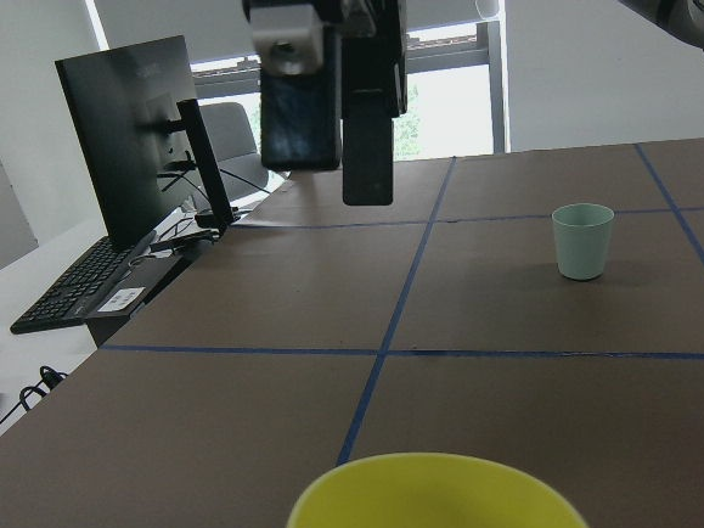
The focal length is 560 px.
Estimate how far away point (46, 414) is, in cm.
65.3
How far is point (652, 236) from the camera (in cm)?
84.4
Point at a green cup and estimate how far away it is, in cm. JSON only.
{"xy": [581, 224], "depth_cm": 77.2}
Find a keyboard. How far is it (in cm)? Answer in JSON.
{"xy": [95, 273], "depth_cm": 113.4}
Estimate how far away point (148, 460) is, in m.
0.562
